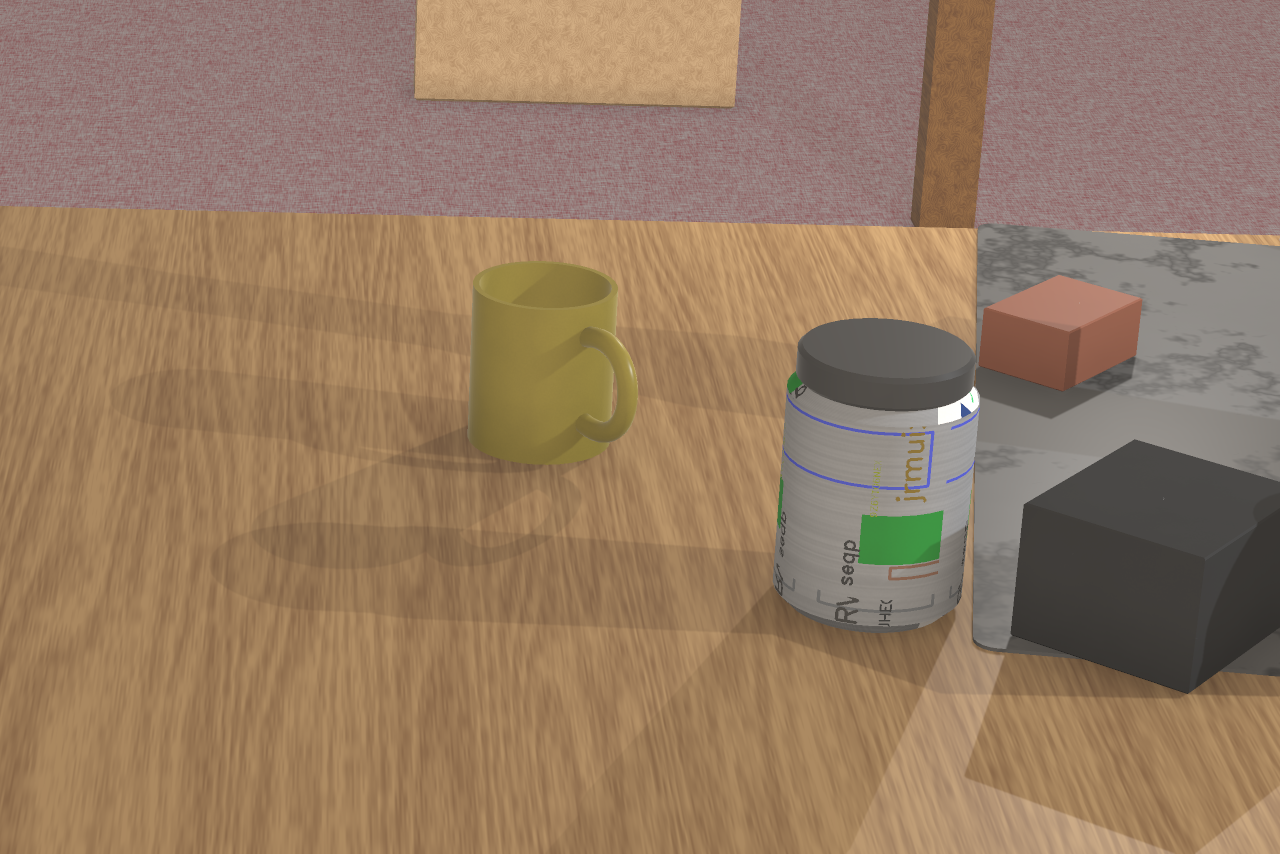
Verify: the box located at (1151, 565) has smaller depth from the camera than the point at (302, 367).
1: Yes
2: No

1

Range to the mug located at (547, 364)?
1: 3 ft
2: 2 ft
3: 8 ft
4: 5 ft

4

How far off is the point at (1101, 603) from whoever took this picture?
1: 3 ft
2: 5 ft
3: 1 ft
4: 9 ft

2

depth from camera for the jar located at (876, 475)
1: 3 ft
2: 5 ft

2

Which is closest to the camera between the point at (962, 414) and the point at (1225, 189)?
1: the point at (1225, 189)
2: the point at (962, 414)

2

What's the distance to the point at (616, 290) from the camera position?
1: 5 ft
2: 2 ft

1

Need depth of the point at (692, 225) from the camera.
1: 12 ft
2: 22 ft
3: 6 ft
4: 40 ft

3

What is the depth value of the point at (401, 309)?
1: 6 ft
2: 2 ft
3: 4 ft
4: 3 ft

1

